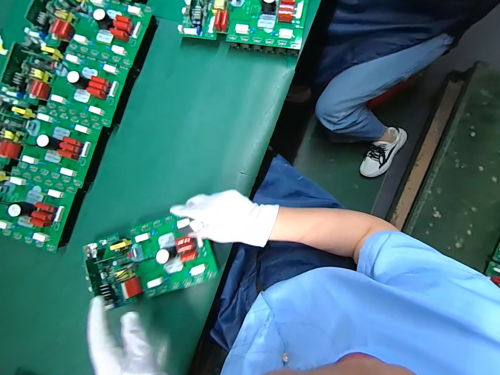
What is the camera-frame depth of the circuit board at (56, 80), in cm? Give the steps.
Edge pixels: (4, 65), (119, 99)
Physical size parallel to the image plane ≈ 22.5 cm
Size in pixels = √((119 − 4)² + (99 − 65)²) = 120 px
Focal length ≈ 230 px
Depth = focal length × physical size ÷ size in pixels = 230 × 22.5 ÷ 120 = 43.1 cm
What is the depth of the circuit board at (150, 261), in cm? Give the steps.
Edge pixels: (86, 280), (209, 242)
Physical size parallel to the image plane ≈ 21.7 cm
Size in pixels = √((209 − 86)² + (280 − 242)²) = 129 px
Depth = focal length × physical size ÷ size in pixels = 230 × 21.7 ÷ 129 = 38.7 cm
